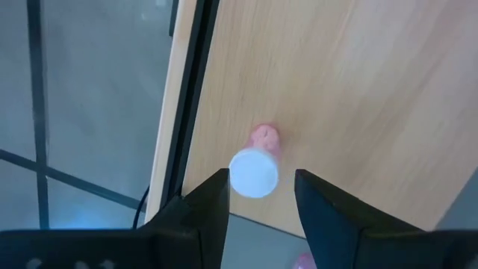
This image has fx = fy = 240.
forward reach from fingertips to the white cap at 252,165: 12 mm
